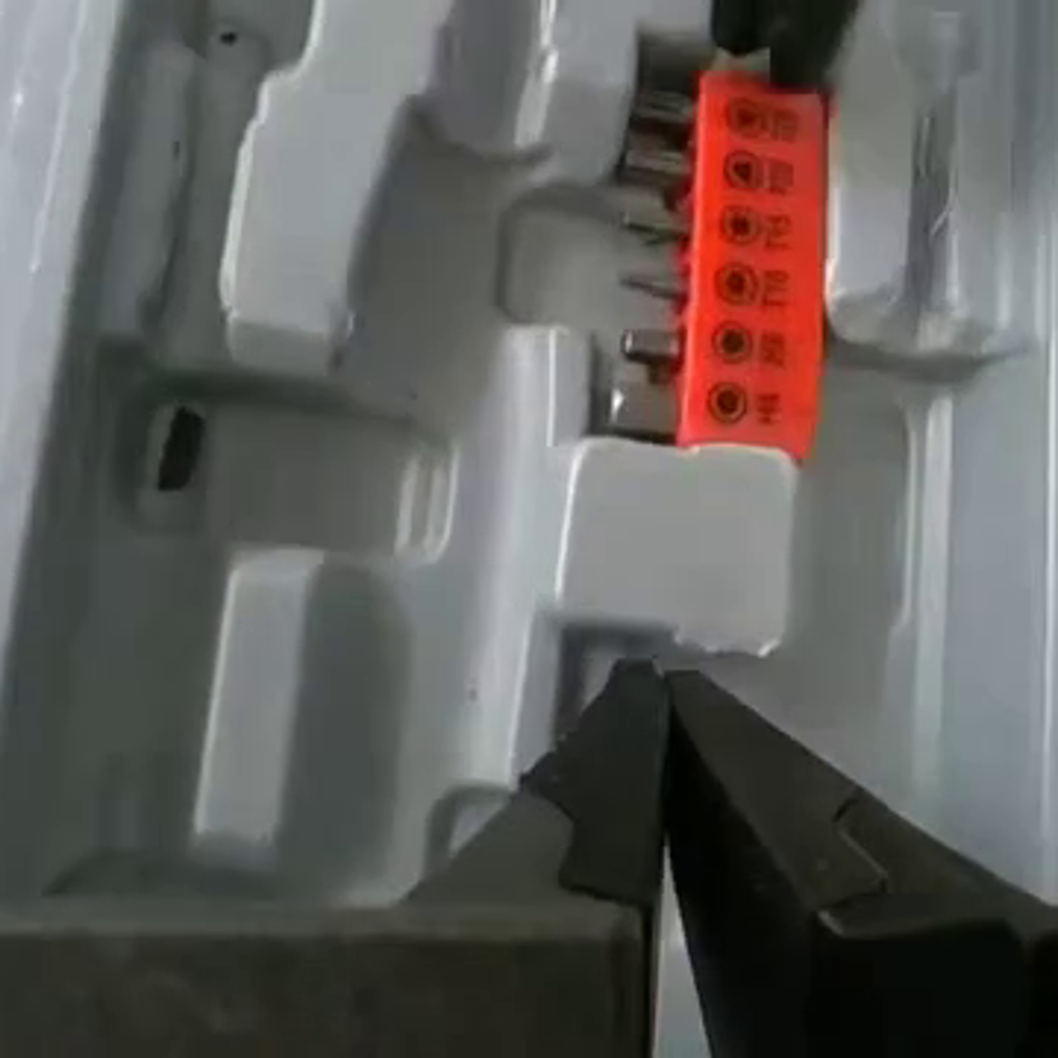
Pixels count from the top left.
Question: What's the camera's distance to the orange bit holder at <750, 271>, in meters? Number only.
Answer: 0.116

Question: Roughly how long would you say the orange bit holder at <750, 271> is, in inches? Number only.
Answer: 1.8

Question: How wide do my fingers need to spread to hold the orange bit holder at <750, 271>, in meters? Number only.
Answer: 0.017

